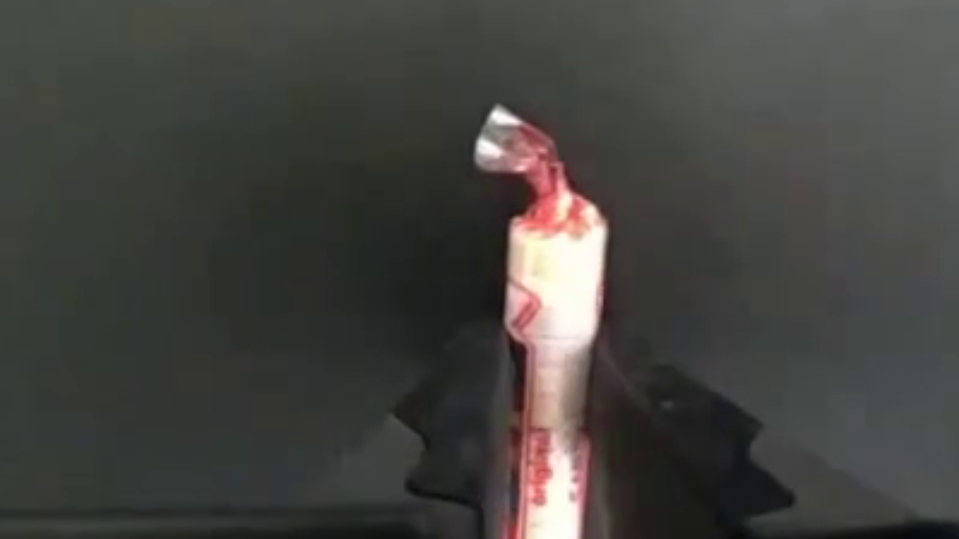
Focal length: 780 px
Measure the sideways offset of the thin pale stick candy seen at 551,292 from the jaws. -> 0.3 centimetres to the left
